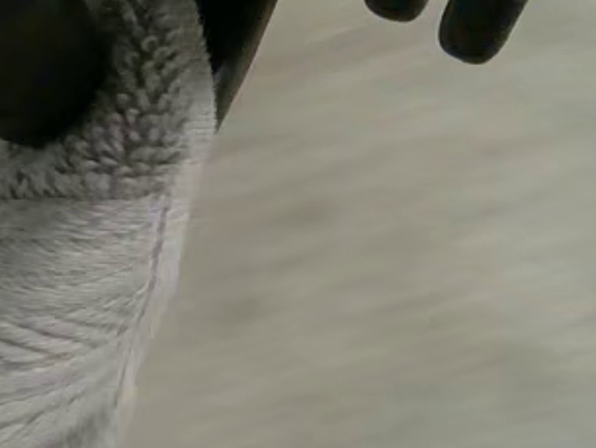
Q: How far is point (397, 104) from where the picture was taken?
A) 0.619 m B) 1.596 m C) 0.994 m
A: A
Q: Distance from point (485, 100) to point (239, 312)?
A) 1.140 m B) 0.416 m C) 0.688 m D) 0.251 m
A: D
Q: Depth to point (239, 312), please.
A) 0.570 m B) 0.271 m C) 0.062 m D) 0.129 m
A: A
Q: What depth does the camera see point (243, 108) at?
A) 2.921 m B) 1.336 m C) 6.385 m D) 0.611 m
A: D
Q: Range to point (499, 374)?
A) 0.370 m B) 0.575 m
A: B
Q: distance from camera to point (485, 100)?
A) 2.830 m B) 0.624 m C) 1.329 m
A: B
